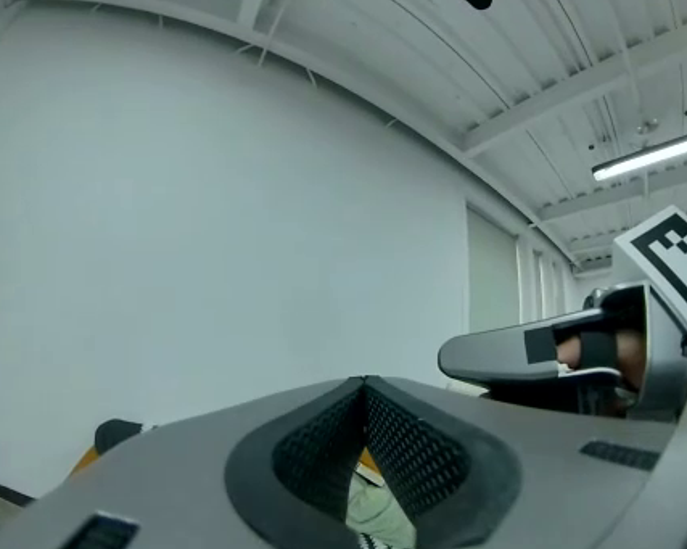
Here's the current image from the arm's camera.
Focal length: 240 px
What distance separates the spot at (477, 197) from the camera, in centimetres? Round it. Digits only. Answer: 231
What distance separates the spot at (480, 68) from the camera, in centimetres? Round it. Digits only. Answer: 121
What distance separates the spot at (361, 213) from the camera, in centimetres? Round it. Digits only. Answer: 148
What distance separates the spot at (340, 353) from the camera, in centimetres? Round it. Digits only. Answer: 128
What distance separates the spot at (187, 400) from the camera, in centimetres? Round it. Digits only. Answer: 88
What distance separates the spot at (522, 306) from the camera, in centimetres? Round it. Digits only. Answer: 284
